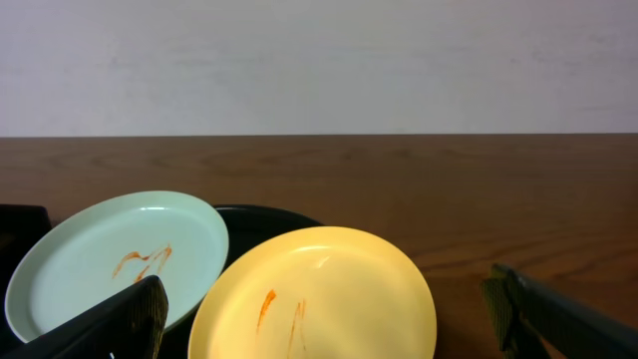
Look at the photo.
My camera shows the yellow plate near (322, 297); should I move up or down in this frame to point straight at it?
down

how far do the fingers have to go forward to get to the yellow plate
5.3 inches

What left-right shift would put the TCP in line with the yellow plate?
0.2 inches right

